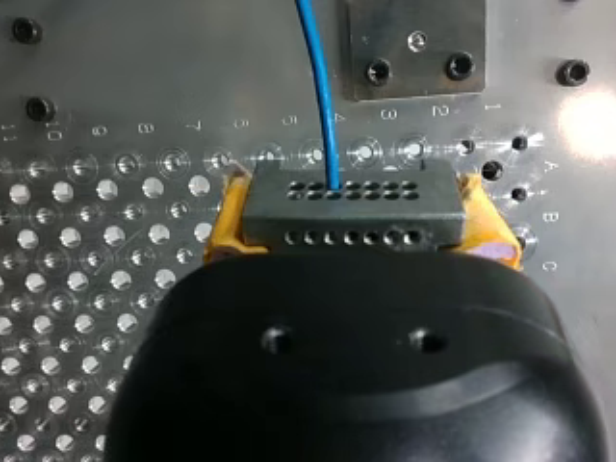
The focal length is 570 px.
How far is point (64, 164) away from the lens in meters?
0.252

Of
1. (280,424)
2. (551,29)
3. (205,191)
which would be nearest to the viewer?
(280,424)

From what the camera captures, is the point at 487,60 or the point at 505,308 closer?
the point at 505,308

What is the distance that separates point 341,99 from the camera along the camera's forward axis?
229mm

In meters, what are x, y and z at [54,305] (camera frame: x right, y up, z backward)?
(-0.114, -0.034, -0.267)

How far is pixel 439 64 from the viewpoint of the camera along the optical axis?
217 mm

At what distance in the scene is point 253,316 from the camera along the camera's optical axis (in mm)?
77

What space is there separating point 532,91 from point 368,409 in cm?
18.9

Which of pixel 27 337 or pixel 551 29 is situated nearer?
pixel 551 29

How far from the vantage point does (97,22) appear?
0.236 m

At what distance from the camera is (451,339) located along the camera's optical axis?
0.233 ft

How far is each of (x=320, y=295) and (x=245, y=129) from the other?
0.168 metres

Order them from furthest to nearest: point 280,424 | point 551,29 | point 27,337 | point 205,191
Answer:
point 27,337
point 205,191
point 551,29
point 280,424

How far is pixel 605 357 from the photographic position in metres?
0.237

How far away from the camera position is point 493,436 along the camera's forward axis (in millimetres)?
63

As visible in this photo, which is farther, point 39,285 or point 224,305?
point 39,285

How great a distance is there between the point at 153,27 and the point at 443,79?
116 mm

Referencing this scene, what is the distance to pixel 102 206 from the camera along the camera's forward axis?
25.3 centimetres

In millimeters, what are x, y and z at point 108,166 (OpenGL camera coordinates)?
(-84, 27, -249)

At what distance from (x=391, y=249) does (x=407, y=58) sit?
12.6cm

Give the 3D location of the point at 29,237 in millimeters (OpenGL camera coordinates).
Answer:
(-122, -3, -261)
